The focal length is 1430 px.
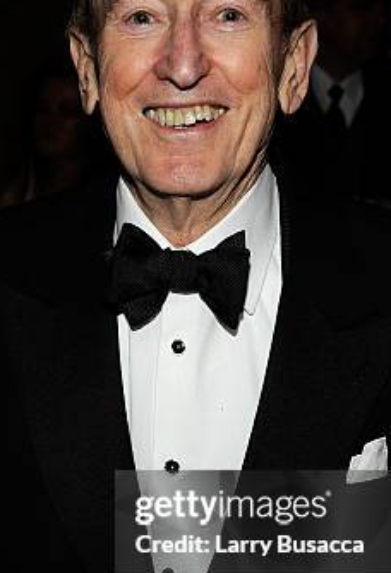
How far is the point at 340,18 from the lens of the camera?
17.0 ft

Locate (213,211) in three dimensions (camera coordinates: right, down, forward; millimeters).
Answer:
(27, -110, 2114)

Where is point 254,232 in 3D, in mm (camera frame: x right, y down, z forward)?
(89, -81, 2156)

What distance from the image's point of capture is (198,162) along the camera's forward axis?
78.2 inches

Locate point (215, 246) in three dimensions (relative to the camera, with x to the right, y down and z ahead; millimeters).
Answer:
(29, -60, 2130)

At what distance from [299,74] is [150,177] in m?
0.31

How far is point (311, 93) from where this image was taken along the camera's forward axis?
201 inches

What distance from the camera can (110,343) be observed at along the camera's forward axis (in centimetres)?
204

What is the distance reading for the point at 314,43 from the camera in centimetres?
214

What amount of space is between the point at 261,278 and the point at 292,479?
13.6 inches

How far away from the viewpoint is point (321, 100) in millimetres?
5152

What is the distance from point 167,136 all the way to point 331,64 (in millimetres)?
3252

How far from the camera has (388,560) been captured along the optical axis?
200 cm

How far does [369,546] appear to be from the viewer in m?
1.99

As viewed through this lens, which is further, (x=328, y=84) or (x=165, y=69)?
(x=328, y=84)

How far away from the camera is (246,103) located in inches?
78.9

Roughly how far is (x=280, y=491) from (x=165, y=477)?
0.17 metres

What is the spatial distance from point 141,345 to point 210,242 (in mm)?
187

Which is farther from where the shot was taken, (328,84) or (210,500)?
(328,84)

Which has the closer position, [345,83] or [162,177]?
[162,177]

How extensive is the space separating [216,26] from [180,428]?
0.56 m
